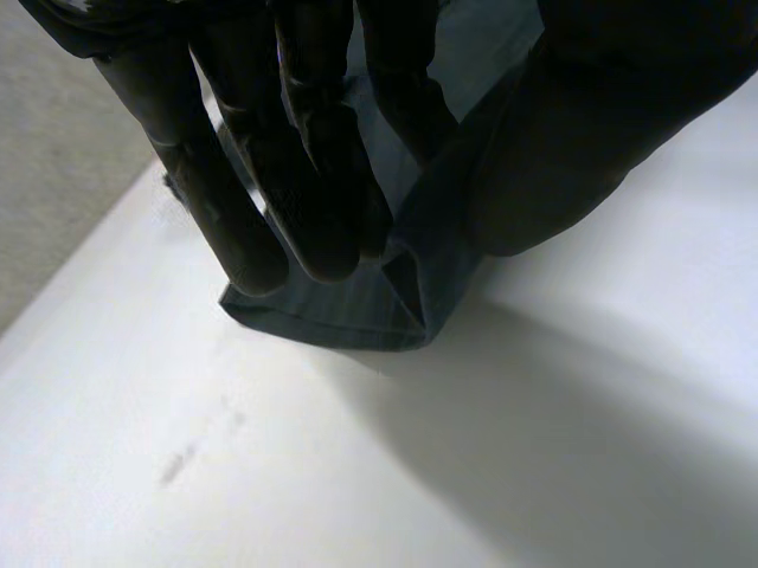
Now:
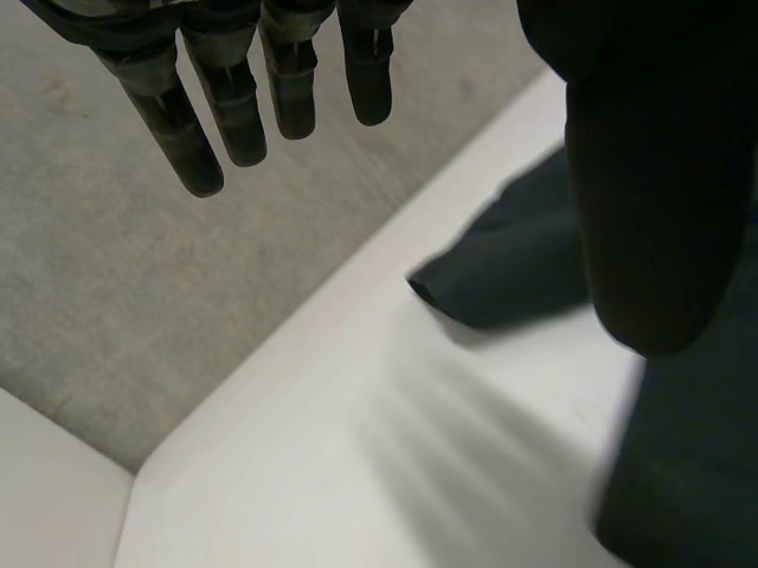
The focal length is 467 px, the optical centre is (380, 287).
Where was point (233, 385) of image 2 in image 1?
[52, 289]
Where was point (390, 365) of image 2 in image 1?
[181, 241]
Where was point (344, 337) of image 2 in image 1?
[148, 226]
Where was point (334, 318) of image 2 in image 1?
[142, 211]
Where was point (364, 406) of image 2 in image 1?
[159, 279]
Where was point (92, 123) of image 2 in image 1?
out of view
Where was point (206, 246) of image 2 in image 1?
out of view
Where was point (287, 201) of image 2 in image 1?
[74, 95]
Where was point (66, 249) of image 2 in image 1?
out of view
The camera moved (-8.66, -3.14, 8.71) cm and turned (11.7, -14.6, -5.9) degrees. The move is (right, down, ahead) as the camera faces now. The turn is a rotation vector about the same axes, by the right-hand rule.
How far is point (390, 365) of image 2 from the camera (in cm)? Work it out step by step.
Same point in image 1: (181, 241)
Lens distortion: small
Corrected for the turn = (181, 241) rotated by (-11.7, 14.6, 5.9) degrees = (311, 324)
Parallax in x = 311 − 390 = -79 px
Pixels from centre = 311 − 380 = -69 px
Depth = (focal length × move right − pixels from centre × move ahead) / parallax = (467 × (-8.66) − (-69) × 8.71) / (-79) = (-4044.22 − (-600.99)) / (-79) = -3443.23 / (-79) = 43.6 cm
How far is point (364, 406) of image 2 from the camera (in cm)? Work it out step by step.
Same point in image 1: (159, 279)
Lens distortion: small
Corrected for the turn = (159, 279) rotated by (-11.7, 14.6, 5.9) degrees = (287, 357)
Parallax in x = 287 − 364 = -77 px
Pixels from centre = 287 − 380 = -93 px
Depth = (focal length × move right − pixels from centre × move ahead) / parallax = (467 × (-8.66) − (-93) × 8.71) / (-77) = (-4044.22 − (-810.03)) / (-77) = -3234.19 / (-77) = 42.0 cm
